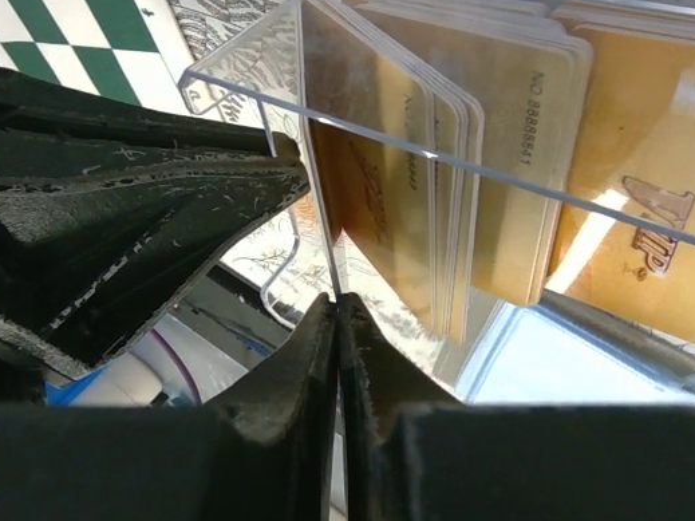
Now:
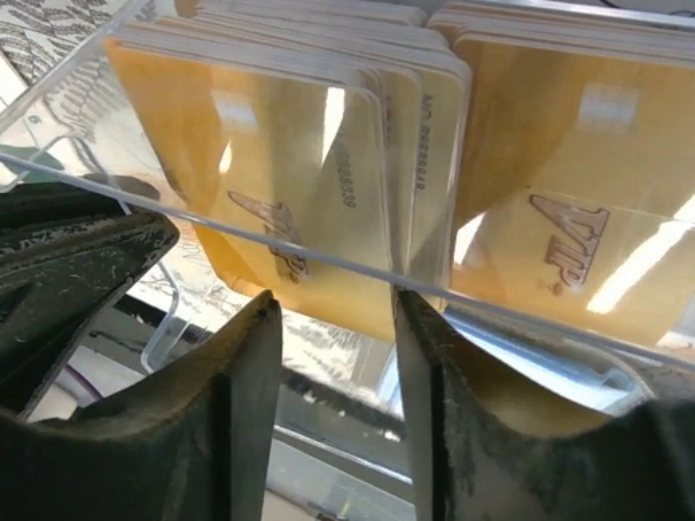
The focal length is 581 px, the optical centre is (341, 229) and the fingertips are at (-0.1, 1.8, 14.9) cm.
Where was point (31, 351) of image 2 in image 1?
[178, 259]
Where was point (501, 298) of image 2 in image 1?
[586, 282]
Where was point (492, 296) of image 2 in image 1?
[578, 281]
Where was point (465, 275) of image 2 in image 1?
[557, 257]
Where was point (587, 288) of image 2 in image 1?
[668, 276]
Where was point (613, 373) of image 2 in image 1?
[694, 379]
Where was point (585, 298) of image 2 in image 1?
[665, 288]
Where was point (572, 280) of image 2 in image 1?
[656, 267]
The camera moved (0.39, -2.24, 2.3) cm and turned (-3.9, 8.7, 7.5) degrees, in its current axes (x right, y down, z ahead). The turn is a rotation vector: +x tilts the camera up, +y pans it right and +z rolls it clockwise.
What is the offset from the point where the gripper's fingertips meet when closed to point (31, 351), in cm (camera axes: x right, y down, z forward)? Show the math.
In image 1: (178, 259)
Lens distortion: small
Without the rotation = (178, 259) rotated by (3.9, -8.7, -7.5) degrees = (82, 248)
Parallax in y = 248 - 351 = -103 px
Pixels from centre = 248 - 229 = 19 px
Depth = (focal length * move down - pixels from centre * move ahead) / parallax = (581 * (-2.24) - 19 * 2.3) / (-103) = (-1301.44 - 43.7) / (-103) = -1345.14 / (-103) = 13.1 cm
Right of the camera = (x - centre x) * depth / focal length = (31 - 341) * 13.1 / 581 = -7.0 cm
Down from the camera = (y - centre y) * depth / focal length = (351 - 229) * 13.1 / 581 = 2.8 cm
From the fingertips = (right, down, depth) - fingertips = (-7.0, 2.8, 13.1) - (-0.1, 1.8, 14.9) = (-6.9, 1.0, -1.8) cm
Is that point where the fingertips would close? no
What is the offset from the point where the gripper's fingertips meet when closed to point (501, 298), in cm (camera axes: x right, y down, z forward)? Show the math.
In image 1: (586, 282)
Lens distortion: small
Without the rotation = (586, 282) rotated by (3.9, -8.7, -7.5) degrees = (489, 216)
Parallax in y = 216 - 298 = -82 px
Pixels from centre = 216 - 229 = -13 px
Depth = (focal length * move down - pixels from centre * move ahead) / parallax = (581 * (-2.24) - (-13) * 2.3) / (-82) = (-1301.44 - (-29.9)) / (-82) = -1271.54 / (-82) = 15.5 cm
Right of the camera = (x - centre x) * depth / focal length = (501 - 341) * 15.5 / 581 = 4.3 cm
Down from the camera = (y - centre y) * depth / focal length = (298 - 229) * 15.5 / 581 = 1.8 cm
From the fingertips = (right, down, depth) - fingertips = (4.3, 1.8, 15.5) - (-0.1, 1.8, 14.9) = (4.4, 0.0, 0.6) cm
Is that point where the fingertips would close? maybe
